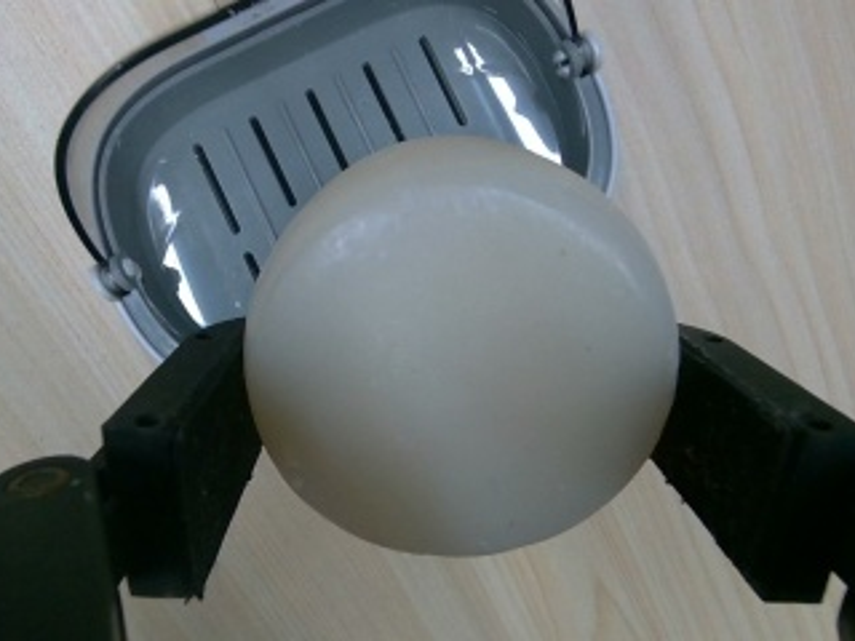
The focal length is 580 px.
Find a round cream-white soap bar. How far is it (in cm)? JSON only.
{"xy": [458, 343], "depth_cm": 7.7}
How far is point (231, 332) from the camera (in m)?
0.090
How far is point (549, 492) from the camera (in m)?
0.085
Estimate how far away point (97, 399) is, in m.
0.194
